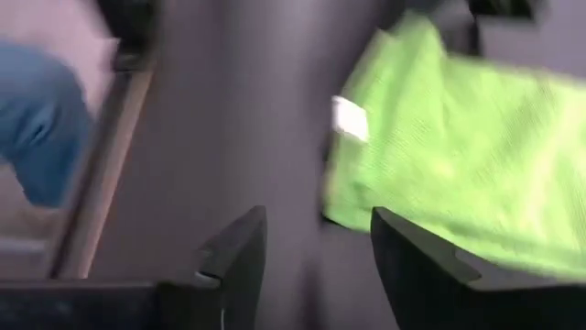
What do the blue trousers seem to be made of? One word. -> Denim
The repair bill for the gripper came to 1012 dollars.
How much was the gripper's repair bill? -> 1012 dollars
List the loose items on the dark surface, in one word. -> Towel
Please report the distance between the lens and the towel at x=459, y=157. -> 18.2 cm
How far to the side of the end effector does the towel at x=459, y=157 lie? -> right by 9.2 cm
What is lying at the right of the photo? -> It is a bright green cloth that looks like a towel.
